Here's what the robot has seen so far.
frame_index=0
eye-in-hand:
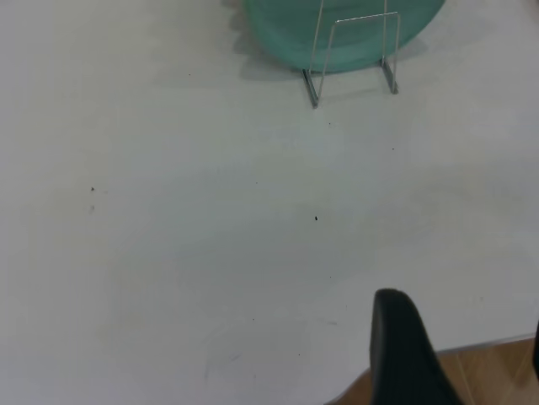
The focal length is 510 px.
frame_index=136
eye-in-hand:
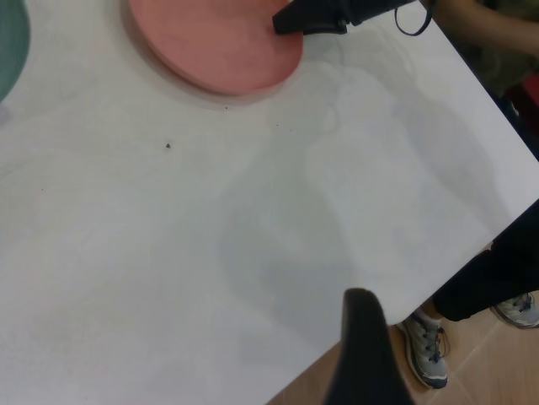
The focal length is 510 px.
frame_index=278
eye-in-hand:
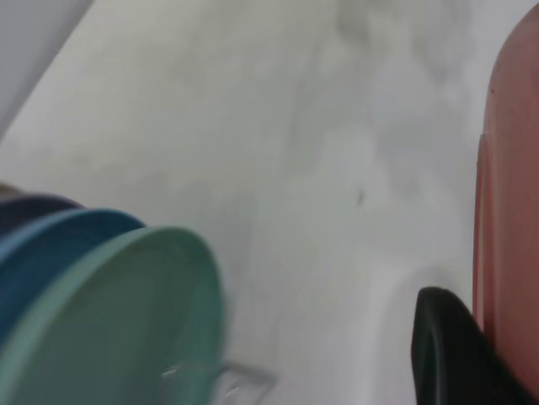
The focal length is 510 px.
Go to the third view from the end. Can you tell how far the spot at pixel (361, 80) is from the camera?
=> 21.4 inches
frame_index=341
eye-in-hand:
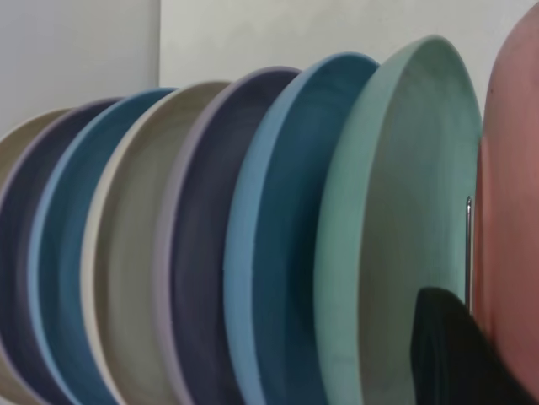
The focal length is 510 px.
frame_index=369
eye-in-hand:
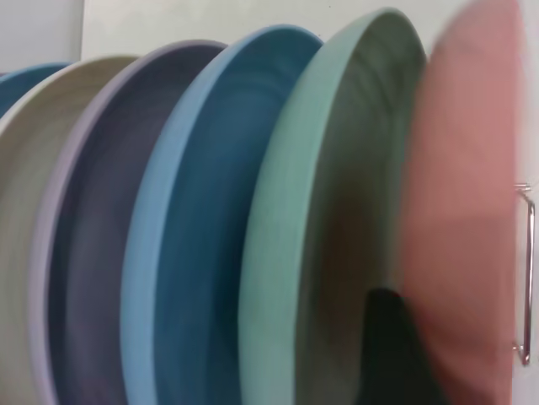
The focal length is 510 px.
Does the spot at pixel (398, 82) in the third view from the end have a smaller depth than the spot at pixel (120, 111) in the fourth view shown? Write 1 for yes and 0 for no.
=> 0
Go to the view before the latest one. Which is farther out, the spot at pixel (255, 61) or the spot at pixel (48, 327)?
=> the spot at pixel (255, 61)
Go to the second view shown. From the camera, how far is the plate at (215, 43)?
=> 22.2 inches
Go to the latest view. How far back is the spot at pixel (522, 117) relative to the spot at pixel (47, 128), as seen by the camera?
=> 3.2 inches
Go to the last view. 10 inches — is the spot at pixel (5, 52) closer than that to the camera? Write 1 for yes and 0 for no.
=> 0
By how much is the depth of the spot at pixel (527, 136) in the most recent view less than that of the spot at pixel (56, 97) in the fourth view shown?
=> 6.4 inches
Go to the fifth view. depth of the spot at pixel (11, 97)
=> 8.9 inches
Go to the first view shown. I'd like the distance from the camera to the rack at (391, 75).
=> 21.4 inches
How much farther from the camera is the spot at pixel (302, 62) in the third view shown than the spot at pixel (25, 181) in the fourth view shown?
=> 8.6 inches
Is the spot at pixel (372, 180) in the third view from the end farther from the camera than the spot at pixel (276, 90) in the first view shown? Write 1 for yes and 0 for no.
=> 0
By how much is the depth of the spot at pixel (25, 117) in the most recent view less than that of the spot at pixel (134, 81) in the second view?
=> 12.0 inches
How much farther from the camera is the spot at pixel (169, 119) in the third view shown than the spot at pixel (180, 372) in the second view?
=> 2.7 inches
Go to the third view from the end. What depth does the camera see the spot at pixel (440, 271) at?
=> 15.0 inches
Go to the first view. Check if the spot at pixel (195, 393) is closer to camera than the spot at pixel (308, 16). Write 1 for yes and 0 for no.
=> 1
